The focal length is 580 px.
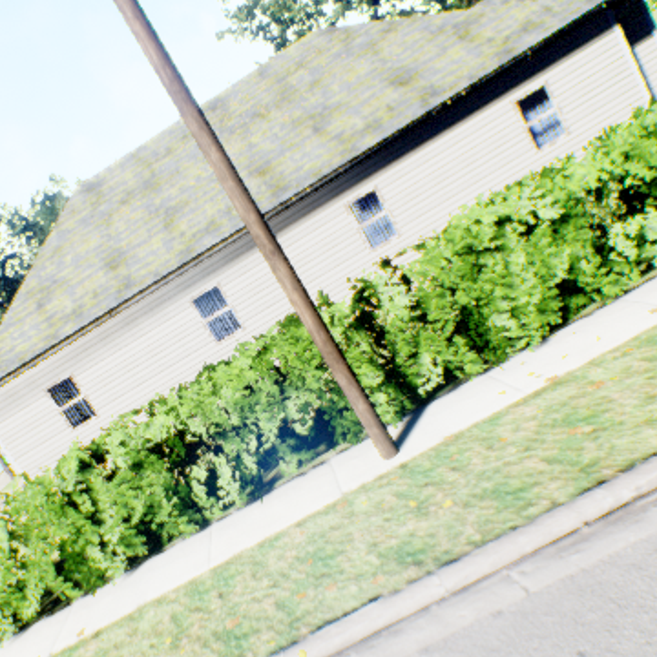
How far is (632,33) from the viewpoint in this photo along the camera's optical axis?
17612mm

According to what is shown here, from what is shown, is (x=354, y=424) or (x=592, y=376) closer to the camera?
(x=592, y=376)

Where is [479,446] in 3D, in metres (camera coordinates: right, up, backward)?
(1.44, -1.20, -6.10)

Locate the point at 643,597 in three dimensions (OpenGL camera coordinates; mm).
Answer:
(1832, -1626, -3771)

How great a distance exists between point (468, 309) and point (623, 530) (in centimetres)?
382

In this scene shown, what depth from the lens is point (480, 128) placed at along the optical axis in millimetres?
16777

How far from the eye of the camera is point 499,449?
586cm

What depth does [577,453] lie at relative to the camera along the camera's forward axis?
5232 millimetres

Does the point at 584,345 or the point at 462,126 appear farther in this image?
the point at 462,126

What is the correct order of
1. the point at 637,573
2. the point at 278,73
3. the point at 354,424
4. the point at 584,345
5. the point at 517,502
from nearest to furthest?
the point at 637,573, the point at 517,502, the point at 584,345, the point at 354,424, the point at 278,73

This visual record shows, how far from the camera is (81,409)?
16.4 m

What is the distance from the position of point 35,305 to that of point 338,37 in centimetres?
1298

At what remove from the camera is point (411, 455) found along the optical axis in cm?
662

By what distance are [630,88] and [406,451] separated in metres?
14.6

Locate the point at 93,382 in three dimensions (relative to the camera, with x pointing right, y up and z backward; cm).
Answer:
(-687, -158, -1601)

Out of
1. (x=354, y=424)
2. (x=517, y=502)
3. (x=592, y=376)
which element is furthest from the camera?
(x=354, y=424)

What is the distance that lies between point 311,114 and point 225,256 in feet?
17.0

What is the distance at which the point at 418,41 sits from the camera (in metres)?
18.2

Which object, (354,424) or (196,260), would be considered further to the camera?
(196,260)

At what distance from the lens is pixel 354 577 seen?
5.01 metres

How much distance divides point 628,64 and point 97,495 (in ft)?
55.9

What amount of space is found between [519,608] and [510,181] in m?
14.6

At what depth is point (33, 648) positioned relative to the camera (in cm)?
662
